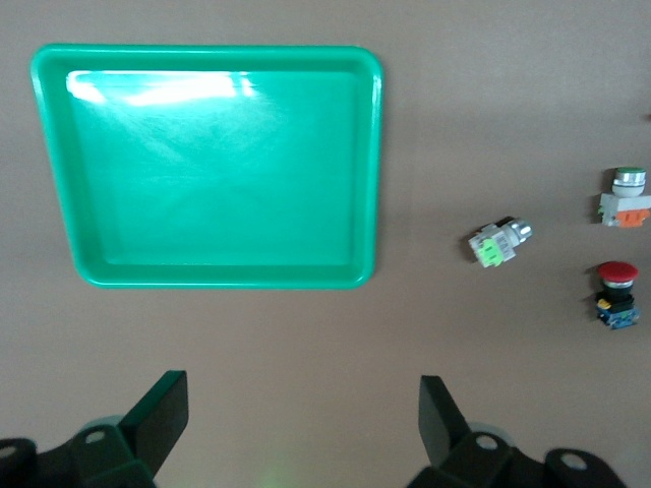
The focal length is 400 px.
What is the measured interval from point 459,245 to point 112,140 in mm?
405

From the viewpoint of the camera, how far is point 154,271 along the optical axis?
46.0 cm

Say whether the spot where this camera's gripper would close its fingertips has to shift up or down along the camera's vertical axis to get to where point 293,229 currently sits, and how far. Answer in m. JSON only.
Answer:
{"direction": "up", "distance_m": 0.084}

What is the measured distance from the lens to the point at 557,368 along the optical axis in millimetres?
535

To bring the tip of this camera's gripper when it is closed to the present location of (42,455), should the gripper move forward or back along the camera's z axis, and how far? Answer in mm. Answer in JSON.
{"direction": "back", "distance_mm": 61}

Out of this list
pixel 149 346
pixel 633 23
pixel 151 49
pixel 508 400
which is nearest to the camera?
pixel 151 49

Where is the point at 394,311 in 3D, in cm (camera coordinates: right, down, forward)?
(8.2, 8.0, 49.7)

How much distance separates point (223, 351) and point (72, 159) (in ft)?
0.925

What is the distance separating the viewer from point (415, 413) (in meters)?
0.555

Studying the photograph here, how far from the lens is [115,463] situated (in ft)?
0.296

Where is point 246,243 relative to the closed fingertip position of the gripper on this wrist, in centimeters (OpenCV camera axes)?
(-8.5, -6.8, 29.5)

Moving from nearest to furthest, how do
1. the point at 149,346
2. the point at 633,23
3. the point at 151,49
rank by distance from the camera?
the point at 151,49 < the point at 633,23 < the point at 149,346

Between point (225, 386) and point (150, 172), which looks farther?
point (225, 386)

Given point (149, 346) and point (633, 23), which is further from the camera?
point (149, 346)

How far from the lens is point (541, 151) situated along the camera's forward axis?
0.433 meters

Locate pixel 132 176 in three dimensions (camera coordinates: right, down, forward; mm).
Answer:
(-215, -79, 430)

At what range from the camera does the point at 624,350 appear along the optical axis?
0.528 metres

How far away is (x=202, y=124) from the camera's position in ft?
1.355

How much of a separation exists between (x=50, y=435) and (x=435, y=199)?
24.19 inches

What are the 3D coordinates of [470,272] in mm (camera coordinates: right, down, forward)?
(174, 30, 482)

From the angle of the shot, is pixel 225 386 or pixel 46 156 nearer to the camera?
pixel 46 156

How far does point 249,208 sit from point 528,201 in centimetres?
32.0

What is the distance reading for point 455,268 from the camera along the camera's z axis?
0.480 m

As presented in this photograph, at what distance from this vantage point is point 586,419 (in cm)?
56.8

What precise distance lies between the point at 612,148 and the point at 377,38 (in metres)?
0.288

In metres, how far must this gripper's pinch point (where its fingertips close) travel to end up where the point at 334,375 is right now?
0.380

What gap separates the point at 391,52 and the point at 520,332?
380 mm
